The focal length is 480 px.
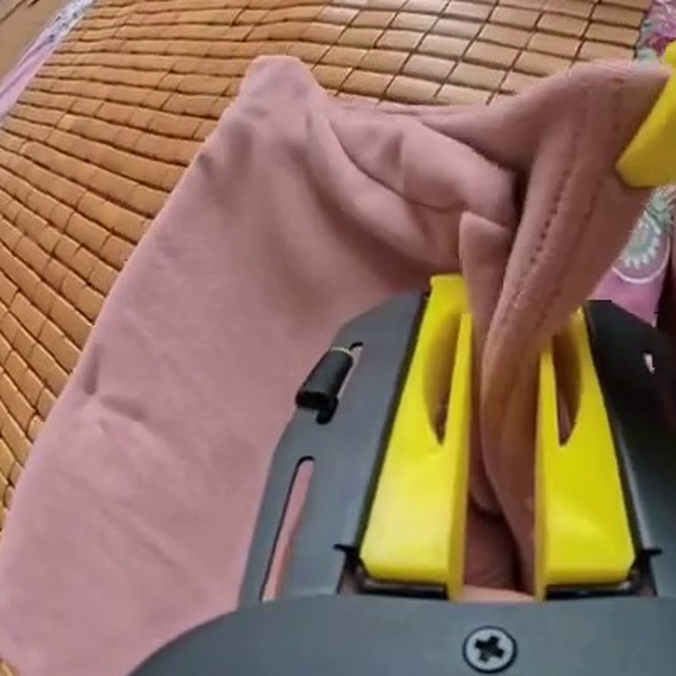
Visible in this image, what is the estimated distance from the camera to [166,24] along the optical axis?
1.666ft

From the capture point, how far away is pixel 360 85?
330 mm

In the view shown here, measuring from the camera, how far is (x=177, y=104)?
42.4 cm

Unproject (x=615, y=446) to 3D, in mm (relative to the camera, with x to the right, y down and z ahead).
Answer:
(45, 20, 69)

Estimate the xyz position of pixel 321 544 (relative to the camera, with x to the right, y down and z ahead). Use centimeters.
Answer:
(-0.4, 3.1, 7.0)

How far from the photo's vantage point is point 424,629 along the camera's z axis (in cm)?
5.2

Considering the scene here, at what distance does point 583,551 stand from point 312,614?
0.038 m

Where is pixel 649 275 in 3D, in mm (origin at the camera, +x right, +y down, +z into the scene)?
(179, -34, 233)

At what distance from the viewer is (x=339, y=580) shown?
2.61 inches

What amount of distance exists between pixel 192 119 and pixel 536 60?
29.8cm

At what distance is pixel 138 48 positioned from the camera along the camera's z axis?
51.3 centimetres

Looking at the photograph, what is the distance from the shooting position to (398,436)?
8.3 centimetres

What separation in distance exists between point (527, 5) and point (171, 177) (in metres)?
0.320

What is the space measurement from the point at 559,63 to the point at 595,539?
320 millimetres

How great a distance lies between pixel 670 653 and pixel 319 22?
18.43 inches

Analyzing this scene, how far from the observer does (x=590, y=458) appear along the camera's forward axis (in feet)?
0.227

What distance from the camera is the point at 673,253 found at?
0.228m
